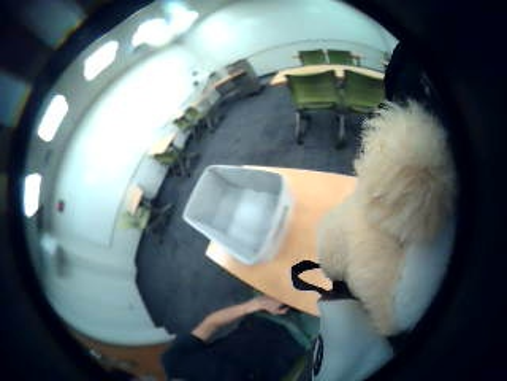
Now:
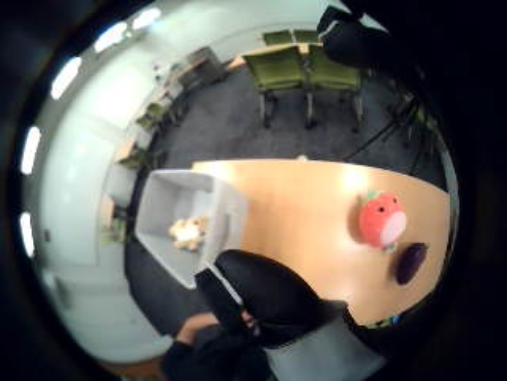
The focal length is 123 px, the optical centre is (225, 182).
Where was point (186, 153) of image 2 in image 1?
[219, 158]
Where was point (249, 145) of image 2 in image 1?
[281, 158]
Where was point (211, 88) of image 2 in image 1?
[248, 100]
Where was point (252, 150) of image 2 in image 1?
[284, 162]
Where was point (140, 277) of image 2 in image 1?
[148, 266]
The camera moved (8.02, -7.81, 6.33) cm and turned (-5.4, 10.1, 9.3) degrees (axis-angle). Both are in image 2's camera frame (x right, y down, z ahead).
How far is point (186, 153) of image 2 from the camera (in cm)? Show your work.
In image 1: (219, 158)
Lens distortion: small
Without the rotation = (219, 158) rotated by (5.4, -10.1, -9.3) degrees = (191, 148)
Shift in x = 191 - 186 = 5 px, too small to triangulate
Depth ≈ 178.6 cm
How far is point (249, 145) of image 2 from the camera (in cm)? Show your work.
In image 1: (281, 158)
Lens distortion: small
Without the rotation = (281, 158) rotated by (5.4, -10.1, -9.3) degrees = (252, 141)
Shift in y = 141 - 145 = -4 px, too small to triangulate
Depth ≈ 132.3 cm
